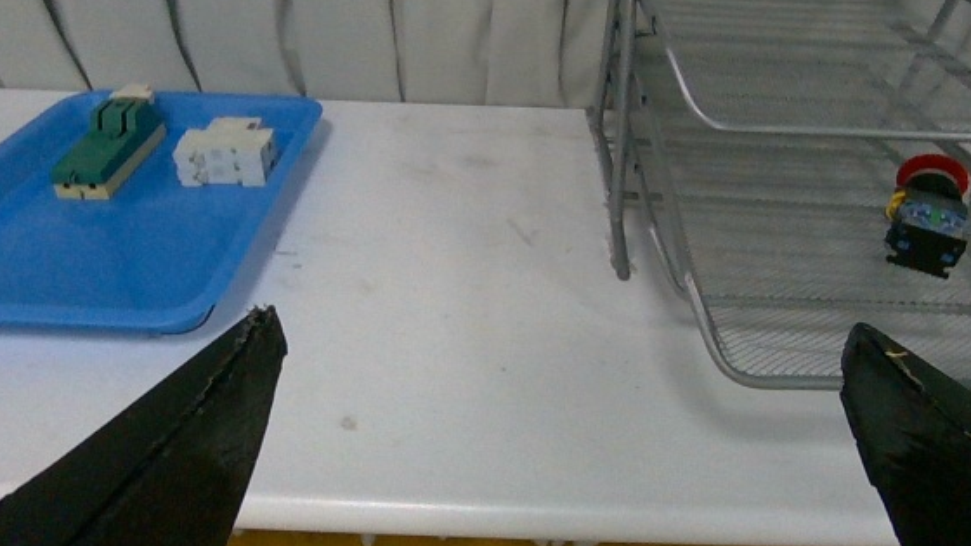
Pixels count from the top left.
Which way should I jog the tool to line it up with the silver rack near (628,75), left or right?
To center on the silver rack near (628,75), the arm must translate right.
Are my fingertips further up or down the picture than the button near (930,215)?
In the picture, the fingertips appear further down.
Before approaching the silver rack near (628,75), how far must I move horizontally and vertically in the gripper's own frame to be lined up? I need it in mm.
The in-plane displacement from the gripper axis to the silver rack near (628,75) amounts to 96mm right and 125mm down.
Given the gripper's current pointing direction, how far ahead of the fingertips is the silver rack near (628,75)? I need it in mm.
Only counting the approach direction, the silver rack near (628,75) is forward of the fingertip plane by 402mm.
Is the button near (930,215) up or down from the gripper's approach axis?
In the end effector's frame, the vertical direction toward the button near (930,215) is down.
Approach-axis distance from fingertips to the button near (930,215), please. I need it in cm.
The forward offset of the button near (930,215) from the gripper's fingertips along the gripper's pointing direction is 24.6cm.
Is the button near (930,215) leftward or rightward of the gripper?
To center on the button near (930,215), the arm must translate right.
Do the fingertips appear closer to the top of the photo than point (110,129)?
No.
